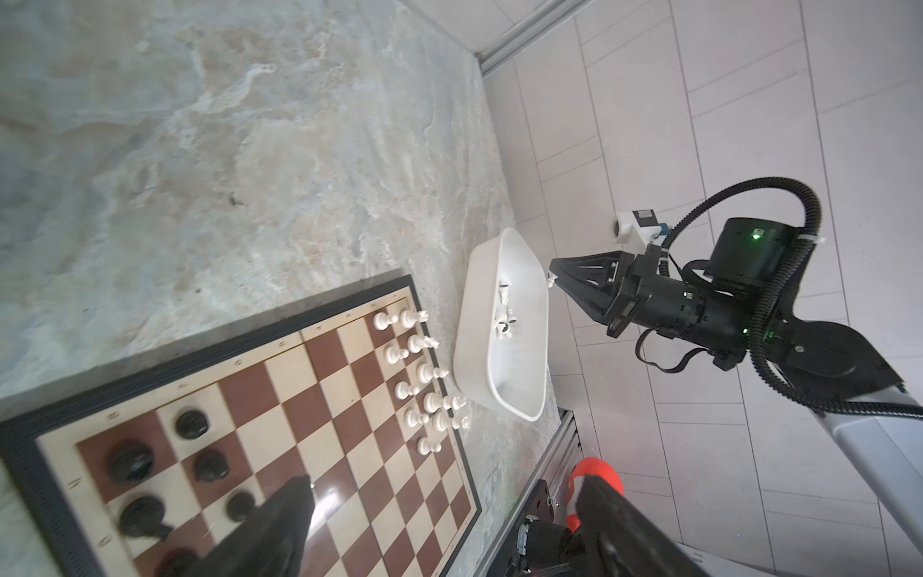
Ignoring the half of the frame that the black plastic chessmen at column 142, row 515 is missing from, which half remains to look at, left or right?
left
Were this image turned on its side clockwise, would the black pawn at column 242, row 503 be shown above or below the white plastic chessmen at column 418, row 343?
above
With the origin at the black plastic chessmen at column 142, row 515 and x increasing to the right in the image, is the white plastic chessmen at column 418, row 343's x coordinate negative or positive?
positive
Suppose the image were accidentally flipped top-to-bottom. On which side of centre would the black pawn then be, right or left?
left
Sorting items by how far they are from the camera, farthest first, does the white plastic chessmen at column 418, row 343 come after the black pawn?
no
